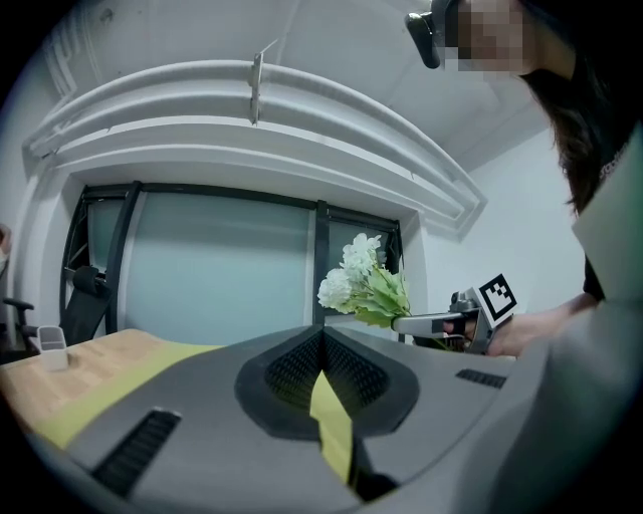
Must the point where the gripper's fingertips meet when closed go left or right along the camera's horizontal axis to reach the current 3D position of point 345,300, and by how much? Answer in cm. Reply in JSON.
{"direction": "right", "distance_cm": 2.7}

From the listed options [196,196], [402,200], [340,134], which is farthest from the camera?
[402,200]

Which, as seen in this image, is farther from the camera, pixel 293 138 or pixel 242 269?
pixel 242 269

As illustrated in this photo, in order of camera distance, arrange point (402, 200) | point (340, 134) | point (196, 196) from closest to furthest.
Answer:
point (340, 134), point (196, 196), point (402, 200)

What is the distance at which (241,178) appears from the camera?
0.940 meters

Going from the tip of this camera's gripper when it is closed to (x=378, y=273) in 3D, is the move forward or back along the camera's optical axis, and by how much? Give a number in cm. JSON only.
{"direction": "forward", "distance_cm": 11.5}

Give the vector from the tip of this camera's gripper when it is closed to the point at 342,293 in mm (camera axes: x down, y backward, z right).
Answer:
(4, -108, 22)

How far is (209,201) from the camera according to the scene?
1026 millimetres

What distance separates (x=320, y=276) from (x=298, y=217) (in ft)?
1.768

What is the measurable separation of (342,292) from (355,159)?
117.0cm

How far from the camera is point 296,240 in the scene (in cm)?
121.9

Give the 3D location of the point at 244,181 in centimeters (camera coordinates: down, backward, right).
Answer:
(-54.0, -97.7, -56.4)

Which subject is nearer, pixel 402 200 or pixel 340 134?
pixel 340 134

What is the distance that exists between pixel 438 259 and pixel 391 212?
0.717 metres

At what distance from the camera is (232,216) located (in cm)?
107.4

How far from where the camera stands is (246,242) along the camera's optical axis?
1080mm

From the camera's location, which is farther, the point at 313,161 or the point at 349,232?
the point at 349,232

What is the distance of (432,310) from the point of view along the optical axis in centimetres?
115.0

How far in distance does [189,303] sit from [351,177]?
1.558 meters

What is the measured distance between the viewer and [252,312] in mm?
1003

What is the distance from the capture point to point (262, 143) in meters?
0.871

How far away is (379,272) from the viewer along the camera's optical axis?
0.226 metres

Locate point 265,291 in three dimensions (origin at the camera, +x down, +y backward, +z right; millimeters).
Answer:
(273, -1062, -412)

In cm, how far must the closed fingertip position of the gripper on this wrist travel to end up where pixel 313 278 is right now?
104.7

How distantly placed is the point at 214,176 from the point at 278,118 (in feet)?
1.959

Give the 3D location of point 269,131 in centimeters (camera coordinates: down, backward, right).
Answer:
(-80.6, -79.4, -33.7)

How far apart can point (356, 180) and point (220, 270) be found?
123.7 centimetres
